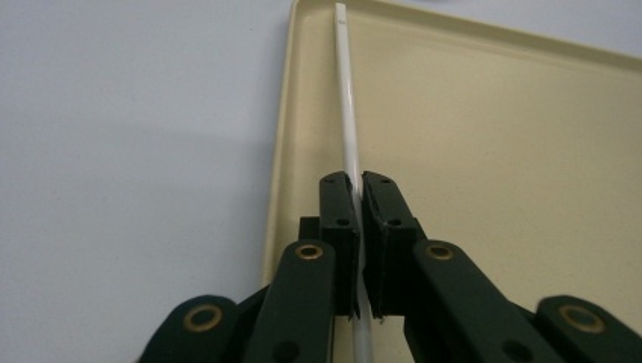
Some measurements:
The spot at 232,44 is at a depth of 0.183 metres.
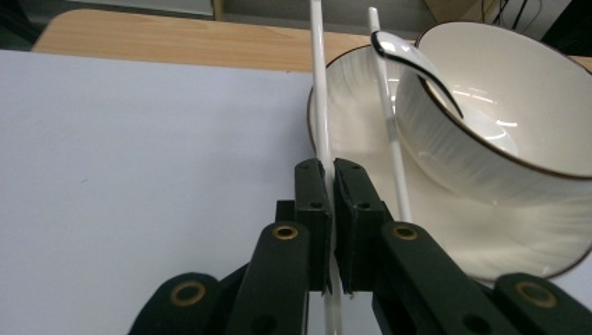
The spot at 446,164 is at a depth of 0.144 metres.
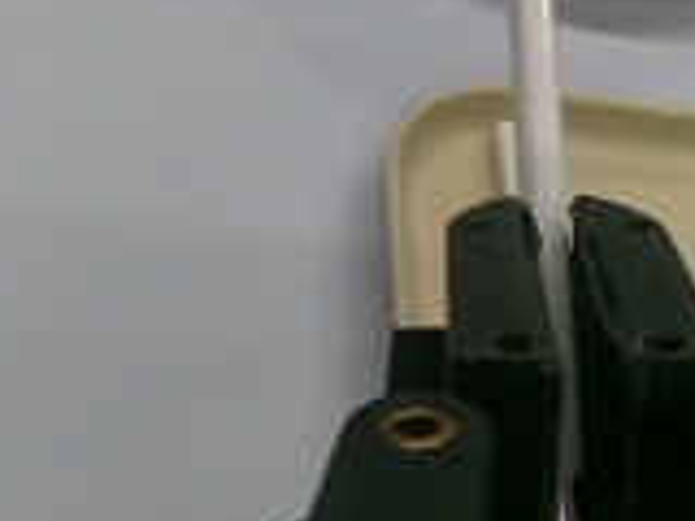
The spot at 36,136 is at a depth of 0.220 metres.
